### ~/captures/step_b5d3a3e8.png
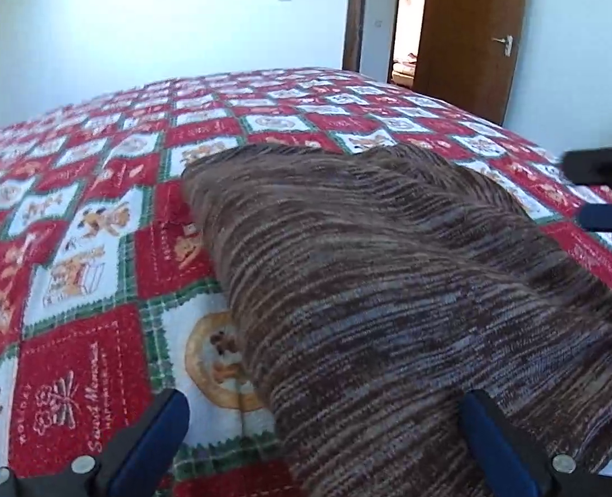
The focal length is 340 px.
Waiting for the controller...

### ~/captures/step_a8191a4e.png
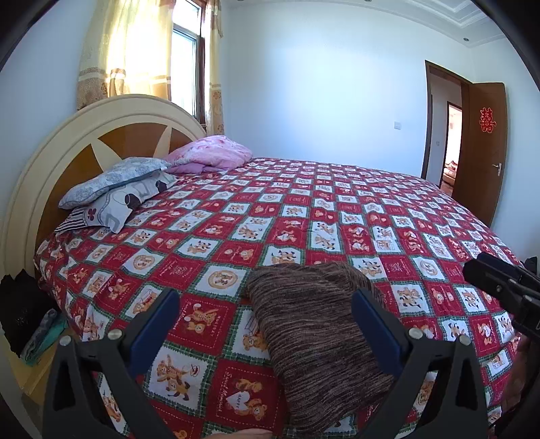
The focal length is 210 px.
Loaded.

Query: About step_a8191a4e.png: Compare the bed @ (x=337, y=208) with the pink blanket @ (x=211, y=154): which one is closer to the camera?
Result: bed
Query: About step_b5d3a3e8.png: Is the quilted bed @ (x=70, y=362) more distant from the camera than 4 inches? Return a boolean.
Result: true
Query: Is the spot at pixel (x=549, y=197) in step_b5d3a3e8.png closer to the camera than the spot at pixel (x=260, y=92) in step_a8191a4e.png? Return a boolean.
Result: true
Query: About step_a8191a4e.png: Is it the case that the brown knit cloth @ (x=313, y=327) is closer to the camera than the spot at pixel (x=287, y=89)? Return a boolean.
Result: true
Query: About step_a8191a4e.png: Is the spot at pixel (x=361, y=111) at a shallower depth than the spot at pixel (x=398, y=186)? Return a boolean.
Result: false
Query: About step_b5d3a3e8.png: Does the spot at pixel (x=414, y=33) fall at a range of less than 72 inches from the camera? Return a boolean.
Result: false
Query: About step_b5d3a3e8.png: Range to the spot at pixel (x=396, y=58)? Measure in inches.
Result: 141
